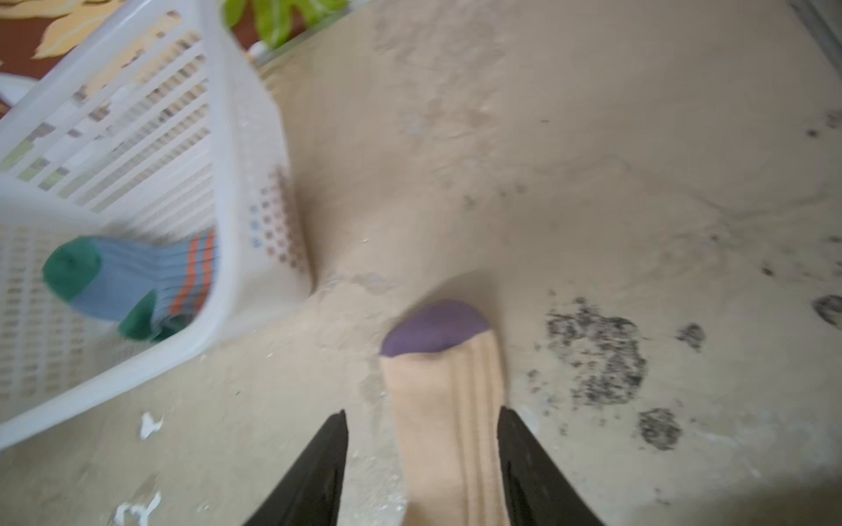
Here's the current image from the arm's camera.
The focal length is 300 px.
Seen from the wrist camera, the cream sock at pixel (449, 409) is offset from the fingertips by 1.9 centimetres to the right.
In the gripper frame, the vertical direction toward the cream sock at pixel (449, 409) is down.
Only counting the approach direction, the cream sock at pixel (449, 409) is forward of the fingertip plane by 6.8 centimetres.
